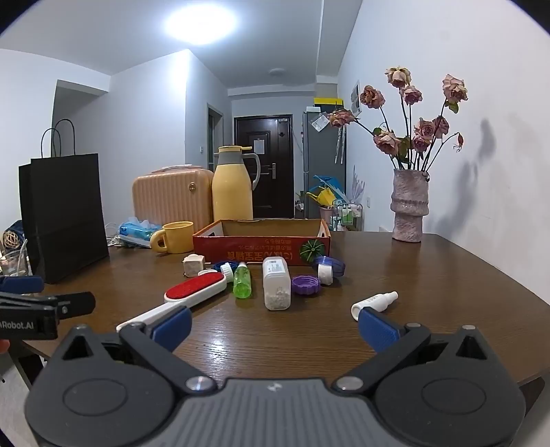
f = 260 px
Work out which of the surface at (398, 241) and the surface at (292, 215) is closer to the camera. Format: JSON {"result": "surface at (398, 241)"}
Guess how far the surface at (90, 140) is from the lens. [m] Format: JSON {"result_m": 2.86}
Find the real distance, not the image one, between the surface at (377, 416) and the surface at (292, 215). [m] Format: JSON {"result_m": 5.17}
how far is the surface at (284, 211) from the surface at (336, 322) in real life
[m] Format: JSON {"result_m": 4.87}
